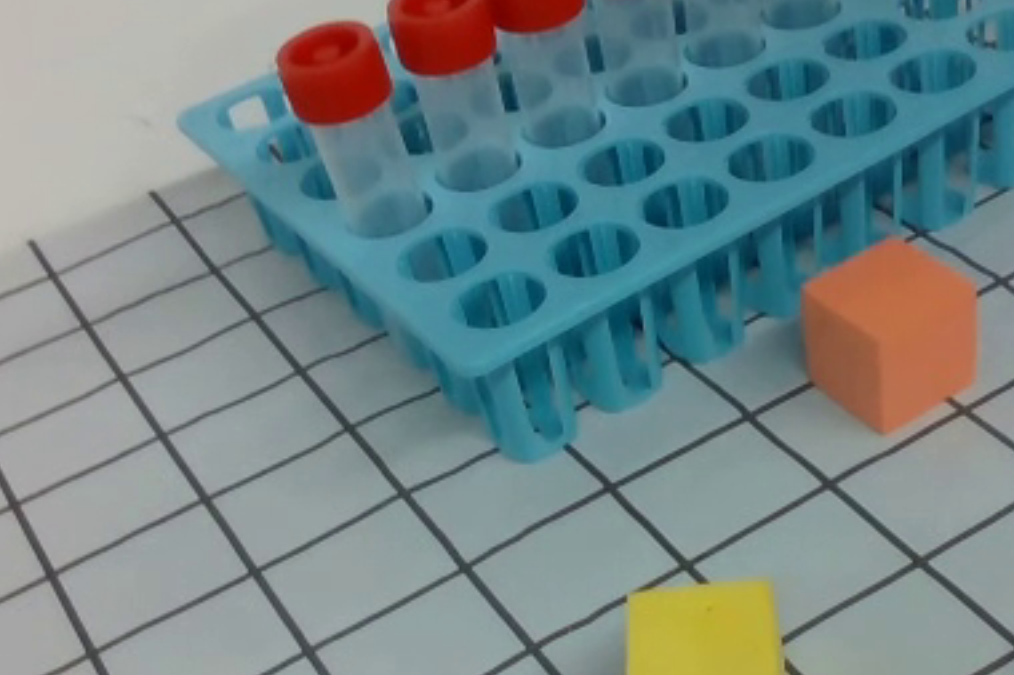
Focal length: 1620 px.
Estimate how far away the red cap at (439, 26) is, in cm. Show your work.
Actual span: about 2.7 cm
Endpoints: (393, 39), (486, 15)
Span in the image = sqrt((486 - 393)^2 + (39 - 15)^2) = 96 px
Distance = focal length * actual span / span in the image = 1620 * 2.7 / 96 = 45.6 cm
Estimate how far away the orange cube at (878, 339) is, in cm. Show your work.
Actual span: about 5.5 cm
Endpoints: (812, 379), (972, 283)
Span in the image = sqrt((972 - 812)^2 + (379 - 283)^2) = 187 px
Distance = focal length * actual span / span in the image = 1620 * 5.5 / 187 = 47.6 cm
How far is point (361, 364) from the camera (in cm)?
52.4
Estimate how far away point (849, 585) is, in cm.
42.1
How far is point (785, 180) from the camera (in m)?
0.477
